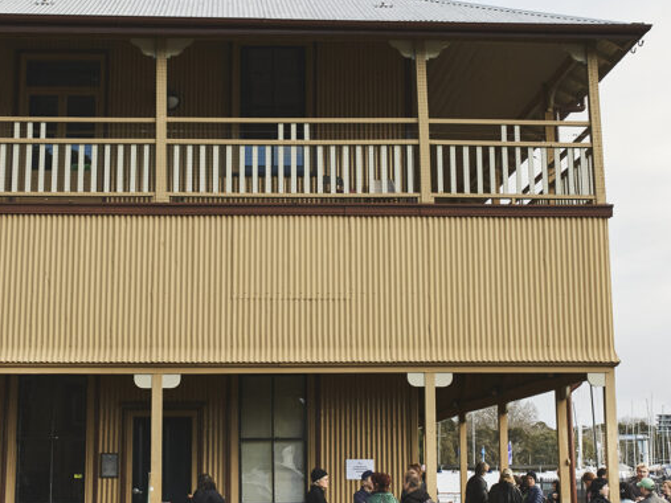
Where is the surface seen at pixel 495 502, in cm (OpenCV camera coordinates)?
(250, 392, 1935)

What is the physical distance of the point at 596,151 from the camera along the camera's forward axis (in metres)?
16.7

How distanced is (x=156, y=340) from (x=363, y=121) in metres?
3.96

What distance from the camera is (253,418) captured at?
58.3ft

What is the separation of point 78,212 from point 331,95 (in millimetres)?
4823

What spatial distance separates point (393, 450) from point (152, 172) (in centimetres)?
531

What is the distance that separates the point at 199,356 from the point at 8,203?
3202mm

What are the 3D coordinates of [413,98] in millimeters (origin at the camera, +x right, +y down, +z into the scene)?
(1183, -2322, 18734)

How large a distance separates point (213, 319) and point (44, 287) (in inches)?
87.8

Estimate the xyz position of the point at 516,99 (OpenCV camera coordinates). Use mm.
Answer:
(3059, -2562, 20911)

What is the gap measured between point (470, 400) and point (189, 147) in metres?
9.07

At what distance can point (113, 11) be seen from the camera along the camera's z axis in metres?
16.7

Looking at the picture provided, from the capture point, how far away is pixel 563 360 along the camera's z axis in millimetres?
16154

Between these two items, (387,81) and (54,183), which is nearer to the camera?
(54,183)

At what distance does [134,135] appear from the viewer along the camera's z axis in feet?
60.8

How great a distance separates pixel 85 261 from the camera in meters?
15.9

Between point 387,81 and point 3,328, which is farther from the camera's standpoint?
point 387,81

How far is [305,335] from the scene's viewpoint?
15993mm

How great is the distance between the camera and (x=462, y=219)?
53.9ft

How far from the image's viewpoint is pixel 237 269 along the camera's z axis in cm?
1609
